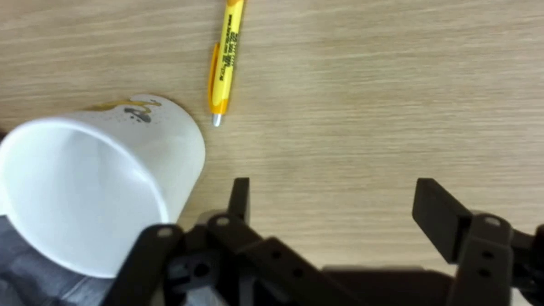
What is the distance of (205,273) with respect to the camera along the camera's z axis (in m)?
0.116

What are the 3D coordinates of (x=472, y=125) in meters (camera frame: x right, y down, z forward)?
(0.121, -0.017, 0.204)

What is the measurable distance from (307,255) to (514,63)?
18.4 centimetres

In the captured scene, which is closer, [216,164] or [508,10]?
[508,10]

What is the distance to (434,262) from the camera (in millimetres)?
247

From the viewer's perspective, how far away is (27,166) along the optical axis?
0.168 meters

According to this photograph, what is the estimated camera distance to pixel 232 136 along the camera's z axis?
0.756 ft

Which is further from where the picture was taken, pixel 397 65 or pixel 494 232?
pixel 397 65

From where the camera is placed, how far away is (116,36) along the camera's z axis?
0.215 metres

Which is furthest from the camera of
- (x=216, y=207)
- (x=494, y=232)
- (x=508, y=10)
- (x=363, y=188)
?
(x=216, y=207)

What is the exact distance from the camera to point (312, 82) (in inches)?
8.18

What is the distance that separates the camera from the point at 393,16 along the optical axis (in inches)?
7.35

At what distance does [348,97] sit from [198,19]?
0.103 m

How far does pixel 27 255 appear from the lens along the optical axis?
237 millimetres

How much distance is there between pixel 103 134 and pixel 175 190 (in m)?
0.048

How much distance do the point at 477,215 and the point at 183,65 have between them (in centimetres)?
17.9

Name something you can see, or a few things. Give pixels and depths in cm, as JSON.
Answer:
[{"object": "yellow-orange pen", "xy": [226, 53], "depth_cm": 19.9}, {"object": "white cup", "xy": [165, 140], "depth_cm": 18.0}]

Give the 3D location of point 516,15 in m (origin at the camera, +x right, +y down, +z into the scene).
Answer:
(0.129, -0.072, 0.178)
